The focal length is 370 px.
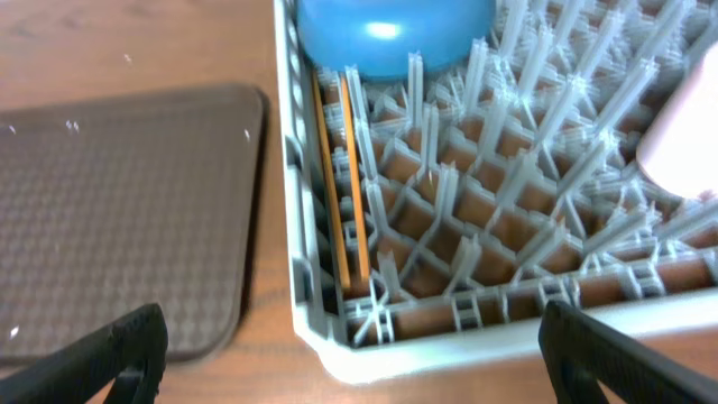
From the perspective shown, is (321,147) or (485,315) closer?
(485,315)

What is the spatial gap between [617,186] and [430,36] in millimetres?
200

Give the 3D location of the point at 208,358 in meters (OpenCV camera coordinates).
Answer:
(-0.123, 0.132, 0.302)

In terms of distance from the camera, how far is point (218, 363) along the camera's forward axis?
0.990ft

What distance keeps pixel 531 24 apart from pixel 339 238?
31.1 cm

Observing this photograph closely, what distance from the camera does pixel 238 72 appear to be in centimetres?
44.3

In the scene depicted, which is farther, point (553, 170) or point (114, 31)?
point (114, 31)

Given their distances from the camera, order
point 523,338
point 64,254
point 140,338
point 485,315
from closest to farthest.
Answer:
point 140,338 → point 523,338 → point 485,315 → point 64,254

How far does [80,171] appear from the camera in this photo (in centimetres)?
41.0

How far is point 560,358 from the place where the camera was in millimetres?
87

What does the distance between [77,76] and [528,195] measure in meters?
0.575

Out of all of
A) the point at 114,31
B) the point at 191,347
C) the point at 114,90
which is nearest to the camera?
the point at 191,347

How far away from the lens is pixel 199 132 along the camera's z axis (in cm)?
40.9

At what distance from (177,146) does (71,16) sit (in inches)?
13.73

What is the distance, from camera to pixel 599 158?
306 mm

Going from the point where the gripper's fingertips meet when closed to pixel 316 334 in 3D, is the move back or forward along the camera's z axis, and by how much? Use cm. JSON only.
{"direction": "forward", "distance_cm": 12.4}

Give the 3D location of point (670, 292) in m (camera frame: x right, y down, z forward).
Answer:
(0.236, 0.069, 0.270)

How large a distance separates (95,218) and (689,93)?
1.680 ft

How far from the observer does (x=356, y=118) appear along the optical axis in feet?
1.123

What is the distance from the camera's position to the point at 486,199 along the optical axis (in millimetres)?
320

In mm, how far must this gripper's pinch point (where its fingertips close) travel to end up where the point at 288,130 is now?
201

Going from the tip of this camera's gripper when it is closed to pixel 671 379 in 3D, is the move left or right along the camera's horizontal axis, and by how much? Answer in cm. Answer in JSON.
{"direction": "right", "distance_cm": 5.3}

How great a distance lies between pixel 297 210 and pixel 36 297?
30.4 cm

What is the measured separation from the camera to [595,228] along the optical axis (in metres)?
0.298

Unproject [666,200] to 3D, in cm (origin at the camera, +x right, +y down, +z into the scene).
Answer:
(24.6, 0.0, 28.5)

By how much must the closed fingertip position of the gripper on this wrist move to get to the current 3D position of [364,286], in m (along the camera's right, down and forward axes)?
(0.007, 0.038, 0.211)

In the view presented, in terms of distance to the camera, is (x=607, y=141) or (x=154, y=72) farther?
(x=154, y=72)
